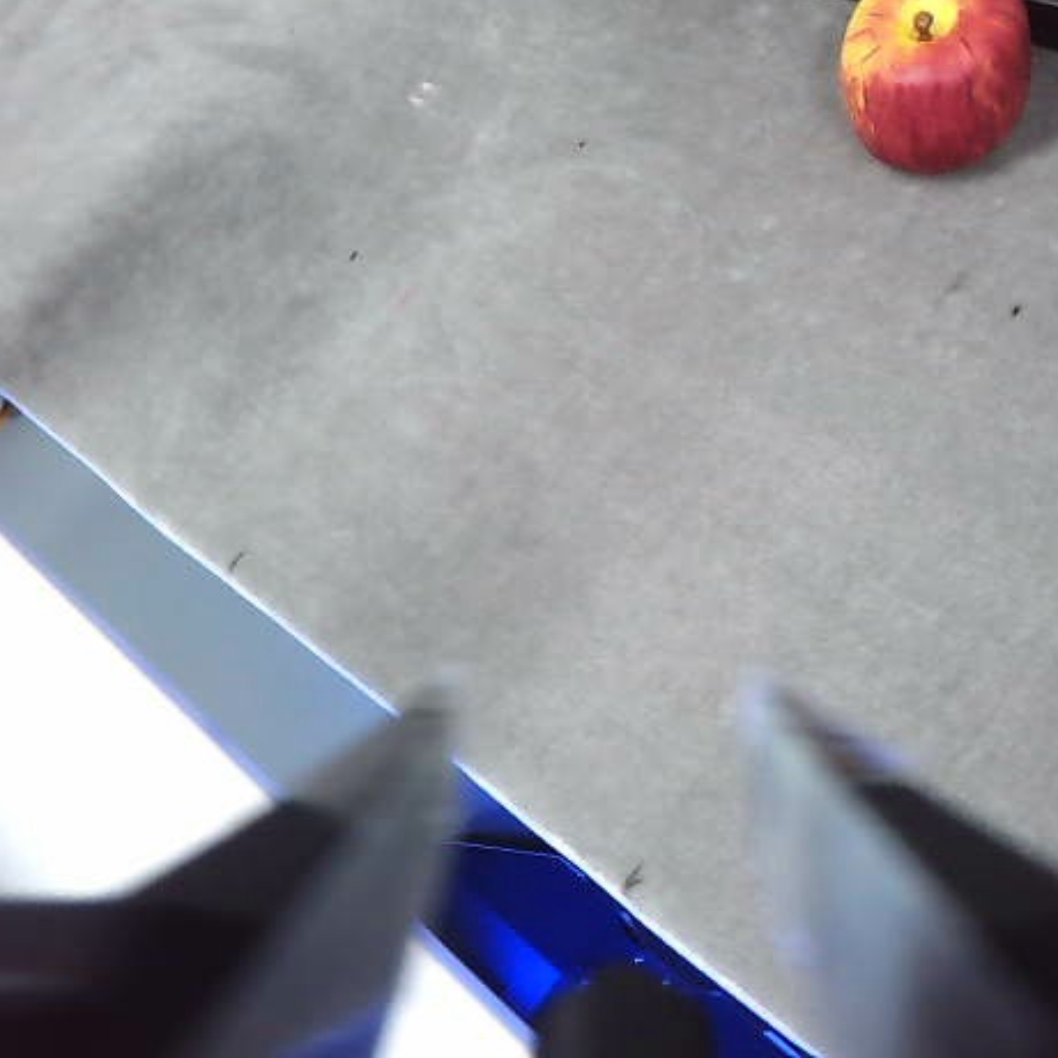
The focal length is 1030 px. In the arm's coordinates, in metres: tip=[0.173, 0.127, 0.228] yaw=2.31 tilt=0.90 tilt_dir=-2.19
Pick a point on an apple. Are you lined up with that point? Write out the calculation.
Apple: at (934, 56)
Where the gripper would land if it went straight down: (773, 921)
Gap right in the picture ~ 0.082 m
Gap up in the picture ~ 0.277 m
Picture right, in the arm's axes = (cos(yaw), sin(yaw)) = (cos(2.31), sin(2.31)) = (-0.674, 0.739)
Picture up, in the arm's axes = (-sin(yaw), cos(yaw)) = (-0.739, -0.674)
Move = gap right * picture right + gap up * picture up = 0.082 * (-0.674, 0.739) + 0.277 * (-0.739, -0.674) = (-0.260, -0.126) m
New position = tip + move = (0.173, 0.127) + (-0.260, -0.126) = (-0.087, 0.001) m
Distance to move = sqrt((-0.260)**2 + (-0.126)**2) = 0.289 m
Lined up (within 0.02 m)? 0.289 >= 0.02, so no
